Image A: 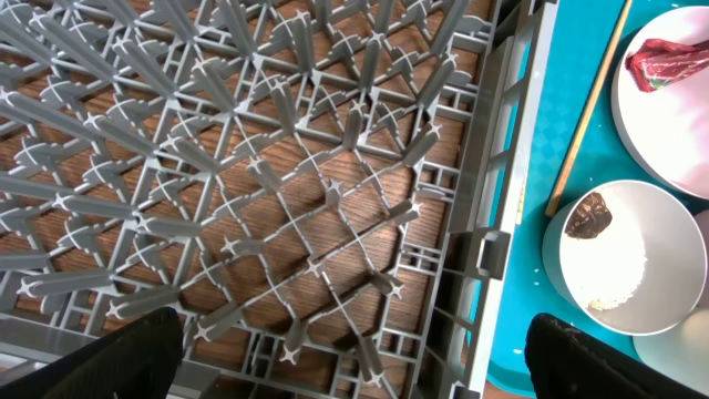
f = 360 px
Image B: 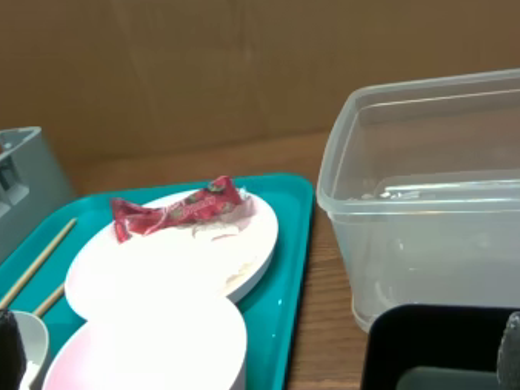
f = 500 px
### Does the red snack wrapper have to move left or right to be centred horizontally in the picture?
Right.

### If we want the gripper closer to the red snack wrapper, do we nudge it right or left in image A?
Right.

